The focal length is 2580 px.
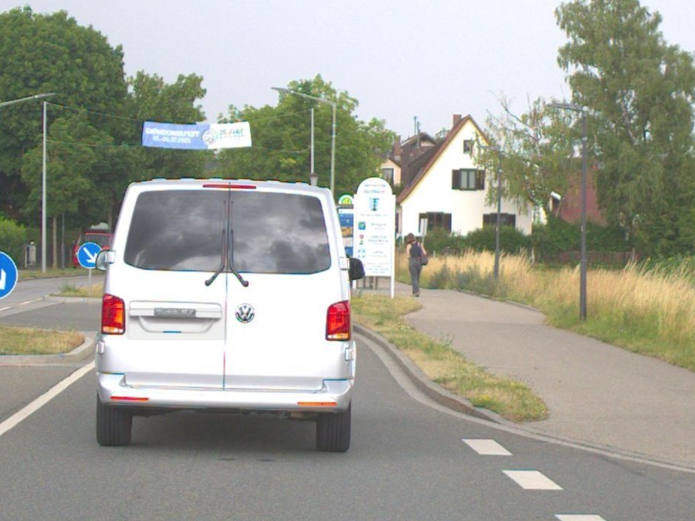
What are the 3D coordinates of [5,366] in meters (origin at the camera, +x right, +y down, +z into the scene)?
(-3.89, 1.20, 29.31)

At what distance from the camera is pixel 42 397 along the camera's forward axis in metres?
23.8

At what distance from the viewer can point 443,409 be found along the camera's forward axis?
79.9 feet

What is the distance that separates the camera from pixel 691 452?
19700mm

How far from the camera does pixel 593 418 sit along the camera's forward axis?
23064 mm

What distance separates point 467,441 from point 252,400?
3.16 m

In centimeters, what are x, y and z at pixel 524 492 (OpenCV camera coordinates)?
(110, 142, 1601)

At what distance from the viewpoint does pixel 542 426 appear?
22.3 meters

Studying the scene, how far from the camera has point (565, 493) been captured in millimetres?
16060

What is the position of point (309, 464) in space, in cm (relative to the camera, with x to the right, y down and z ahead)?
(-27, 140, 1781)

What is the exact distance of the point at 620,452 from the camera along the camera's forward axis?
19811 millimetres

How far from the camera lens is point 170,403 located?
17827mm

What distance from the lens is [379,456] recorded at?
734 inches
